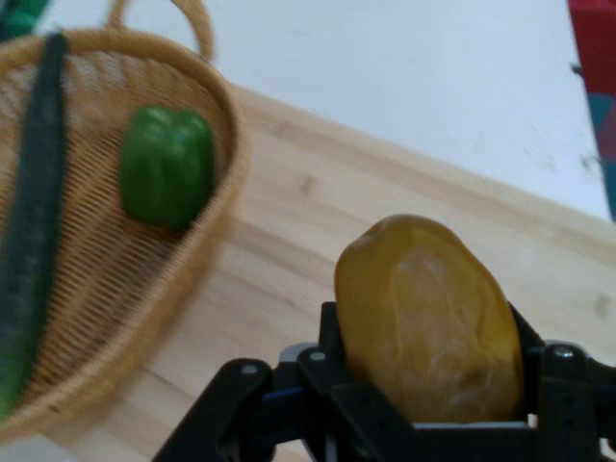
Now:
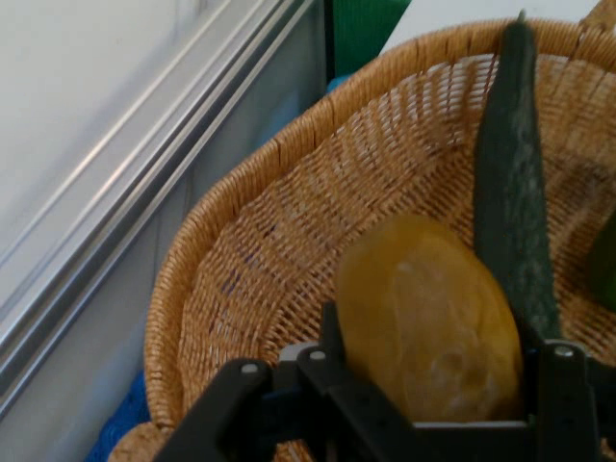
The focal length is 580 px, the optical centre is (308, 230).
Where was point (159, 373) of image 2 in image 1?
out of view
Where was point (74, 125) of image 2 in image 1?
out of view
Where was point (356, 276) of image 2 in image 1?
moved
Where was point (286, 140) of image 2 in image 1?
out of view
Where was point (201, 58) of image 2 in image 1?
out of view
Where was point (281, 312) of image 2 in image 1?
out of view
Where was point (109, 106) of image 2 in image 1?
out of view
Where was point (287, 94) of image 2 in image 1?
out of view
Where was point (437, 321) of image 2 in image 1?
moved
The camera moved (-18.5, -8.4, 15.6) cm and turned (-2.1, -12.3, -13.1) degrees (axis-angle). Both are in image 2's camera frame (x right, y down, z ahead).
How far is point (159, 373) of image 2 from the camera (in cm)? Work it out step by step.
Match in image 1: out of view, so can't triangulate
Estimated depth ≈ 26.0 cm
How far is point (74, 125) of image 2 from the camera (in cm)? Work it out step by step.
Match in image 1: out of view, so can't triangulate
Estimated depth ≈ 47.3 cm
